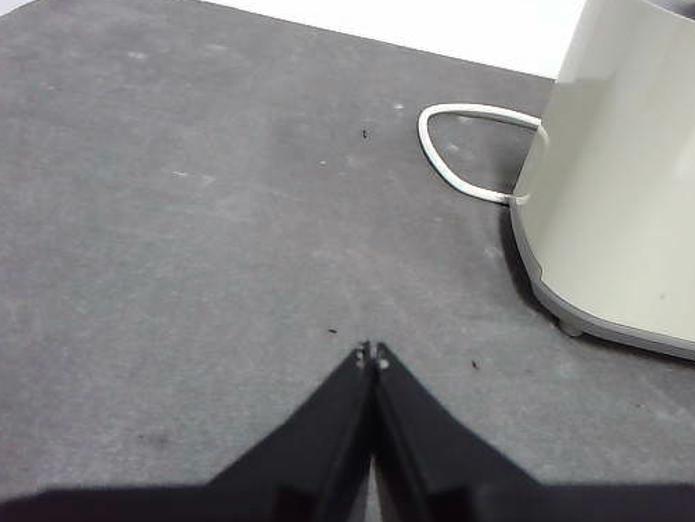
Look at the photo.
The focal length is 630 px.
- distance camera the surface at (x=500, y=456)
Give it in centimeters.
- 8.8 cm
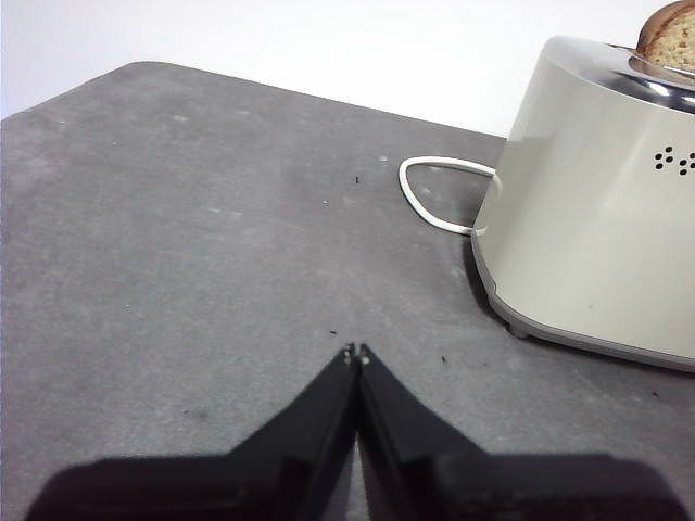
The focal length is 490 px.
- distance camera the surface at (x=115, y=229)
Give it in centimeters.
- 36.0 cm
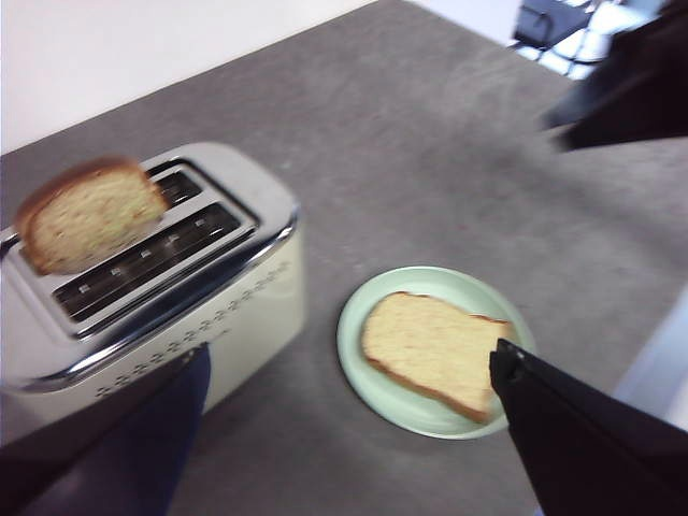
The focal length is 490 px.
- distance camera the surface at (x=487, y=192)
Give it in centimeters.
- 69.6 cm
